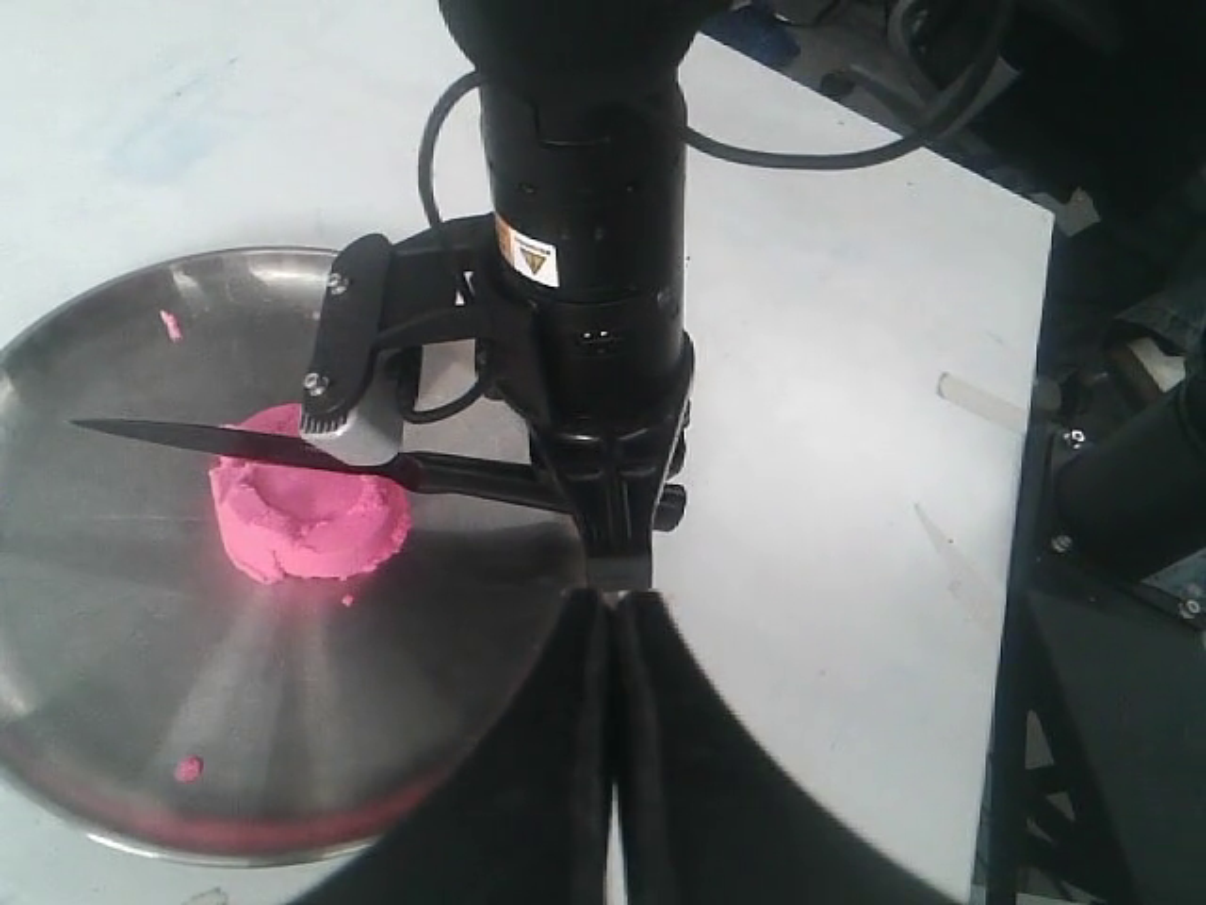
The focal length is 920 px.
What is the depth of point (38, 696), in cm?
31.4
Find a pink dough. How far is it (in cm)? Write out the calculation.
Pixel: (311, 515)
Edges: (219, 517), (404, 541)
Size in the image = sqrt((404 - 219)**2 + (541 - 517)**2) = 187 px
Actual size ~ 7.0 cm
Distance = focal length * actual size / size in the image = 920 * 7.0 / 187 = 34.4 cm
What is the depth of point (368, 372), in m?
0.270
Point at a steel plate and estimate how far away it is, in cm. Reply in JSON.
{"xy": [114, 660], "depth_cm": 32.8}
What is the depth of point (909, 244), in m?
0.598
